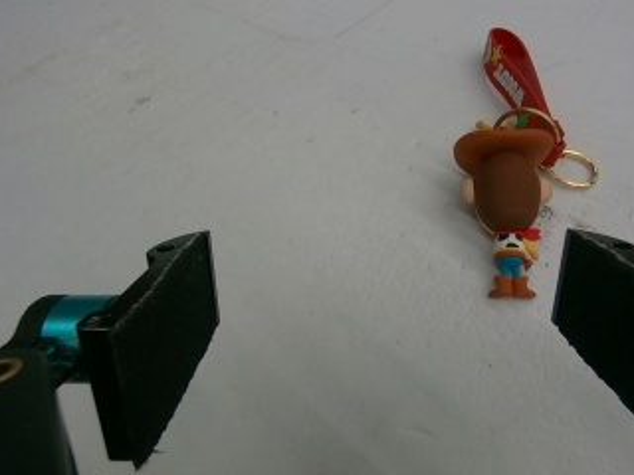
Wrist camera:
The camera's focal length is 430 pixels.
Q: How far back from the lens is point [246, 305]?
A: Approximately 172 millimeters
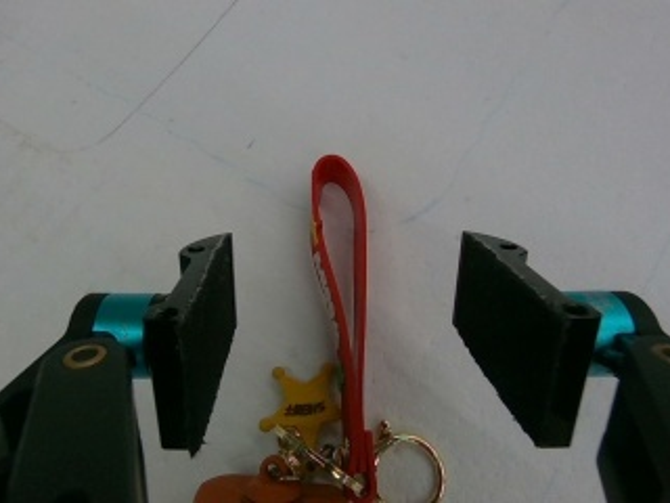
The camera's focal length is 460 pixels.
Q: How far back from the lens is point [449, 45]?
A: Approximately 198 millimeters
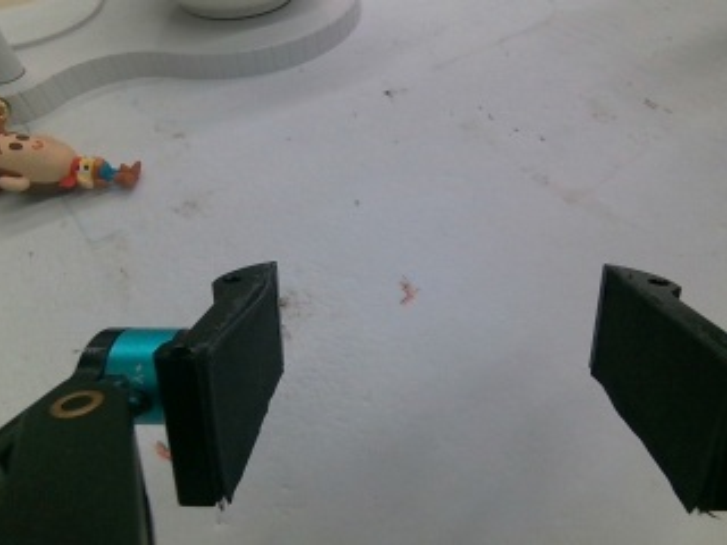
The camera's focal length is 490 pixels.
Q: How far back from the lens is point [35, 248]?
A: Approximately 216 millimeters
